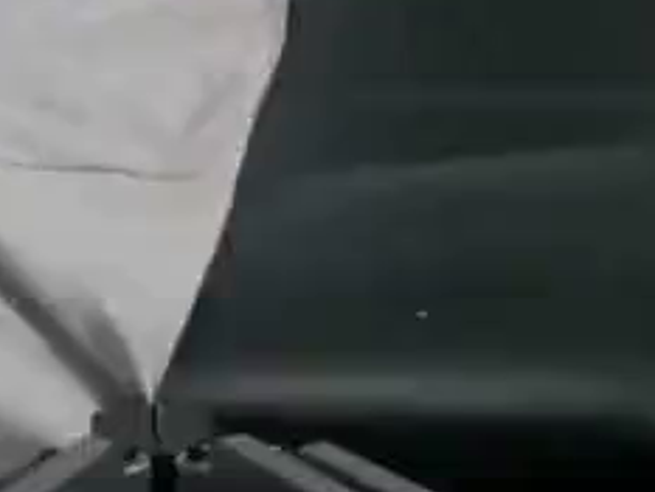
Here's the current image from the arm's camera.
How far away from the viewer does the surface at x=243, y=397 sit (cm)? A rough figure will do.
About 25 centimetres.
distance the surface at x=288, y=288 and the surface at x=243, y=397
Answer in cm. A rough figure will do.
About 4 centimetres.
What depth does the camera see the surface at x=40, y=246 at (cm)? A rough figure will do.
About 26 centimetres.
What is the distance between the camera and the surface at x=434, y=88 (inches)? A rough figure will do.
About 15 inches.
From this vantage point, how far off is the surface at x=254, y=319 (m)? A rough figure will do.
About 0.27 metres.
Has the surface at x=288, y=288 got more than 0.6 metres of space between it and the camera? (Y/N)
N.
